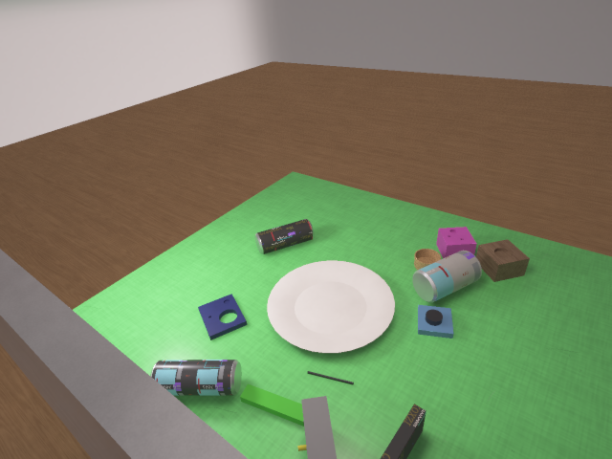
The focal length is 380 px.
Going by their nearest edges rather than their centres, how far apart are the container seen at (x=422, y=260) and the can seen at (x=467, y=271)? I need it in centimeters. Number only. 1.3
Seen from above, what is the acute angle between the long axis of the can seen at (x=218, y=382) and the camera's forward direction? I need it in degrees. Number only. 84
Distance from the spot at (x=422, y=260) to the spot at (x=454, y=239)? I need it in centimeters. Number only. 8.2
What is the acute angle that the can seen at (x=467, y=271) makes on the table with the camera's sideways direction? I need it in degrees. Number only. 28
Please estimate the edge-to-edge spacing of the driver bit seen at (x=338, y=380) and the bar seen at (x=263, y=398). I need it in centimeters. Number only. 5.8
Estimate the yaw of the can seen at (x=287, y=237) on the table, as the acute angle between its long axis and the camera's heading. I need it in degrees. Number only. 70
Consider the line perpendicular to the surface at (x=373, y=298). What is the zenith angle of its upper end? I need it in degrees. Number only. 17
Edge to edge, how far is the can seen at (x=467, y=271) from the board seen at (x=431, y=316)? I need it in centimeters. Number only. 0.9
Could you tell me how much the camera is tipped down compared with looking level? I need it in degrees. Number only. 34
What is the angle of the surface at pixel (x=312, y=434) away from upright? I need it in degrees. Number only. 90
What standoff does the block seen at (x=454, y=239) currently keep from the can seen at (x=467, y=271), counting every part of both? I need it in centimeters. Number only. 2.7
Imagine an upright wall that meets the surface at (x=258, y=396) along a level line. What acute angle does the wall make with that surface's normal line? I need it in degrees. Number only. 0
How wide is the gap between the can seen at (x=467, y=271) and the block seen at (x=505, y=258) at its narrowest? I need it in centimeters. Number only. 3.5
